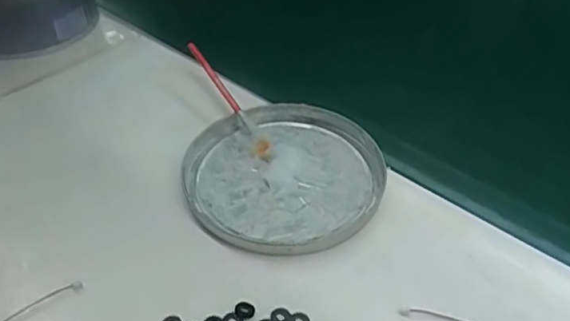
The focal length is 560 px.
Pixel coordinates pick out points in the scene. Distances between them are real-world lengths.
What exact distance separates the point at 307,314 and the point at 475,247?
111 millimetres

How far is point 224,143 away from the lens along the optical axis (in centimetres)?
39.9

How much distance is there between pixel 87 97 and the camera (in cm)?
42.6

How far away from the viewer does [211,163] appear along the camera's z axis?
385mm

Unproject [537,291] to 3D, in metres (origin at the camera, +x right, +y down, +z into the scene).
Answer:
(0.139, 0.073, 0.312)

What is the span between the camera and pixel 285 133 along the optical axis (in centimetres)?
40.8

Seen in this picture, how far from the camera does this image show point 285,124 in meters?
0.41

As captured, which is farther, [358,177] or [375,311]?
[358,177]

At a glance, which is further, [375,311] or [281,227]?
[281,227]

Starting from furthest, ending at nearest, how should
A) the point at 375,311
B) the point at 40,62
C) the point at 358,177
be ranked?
the point at 40,62 > the point at 358,177 > the point at 375,311

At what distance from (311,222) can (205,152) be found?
95 mm

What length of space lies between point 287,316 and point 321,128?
0.16 metres

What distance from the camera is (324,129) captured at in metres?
0.41

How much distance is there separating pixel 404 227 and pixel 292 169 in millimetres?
83

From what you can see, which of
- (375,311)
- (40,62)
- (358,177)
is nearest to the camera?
(375,311)

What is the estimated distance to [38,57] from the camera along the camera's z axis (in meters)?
0.49

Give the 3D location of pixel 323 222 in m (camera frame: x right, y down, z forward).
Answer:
(0.024, 0.038, 0.348)

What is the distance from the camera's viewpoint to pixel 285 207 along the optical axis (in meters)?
0.36

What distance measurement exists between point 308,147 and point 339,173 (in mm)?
34

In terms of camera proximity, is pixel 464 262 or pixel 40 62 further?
pixel 40 62

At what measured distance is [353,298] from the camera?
30.7 centimetres

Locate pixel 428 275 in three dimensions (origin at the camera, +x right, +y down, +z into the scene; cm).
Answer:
(8.0, 6.5, 31.6)
